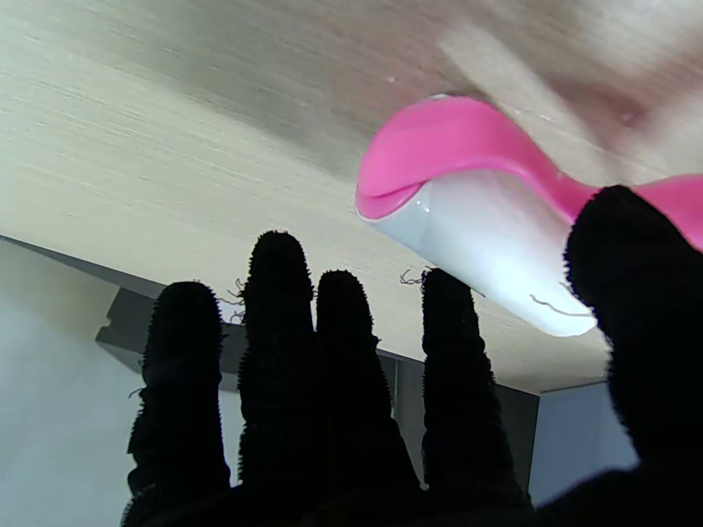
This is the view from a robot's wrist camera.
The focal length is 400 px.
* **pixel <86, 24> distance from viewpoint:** 13.1 cm
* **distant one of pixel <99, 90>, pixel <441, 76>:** pixel <99, 90>
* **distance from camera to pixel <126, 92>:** 15.6 cm
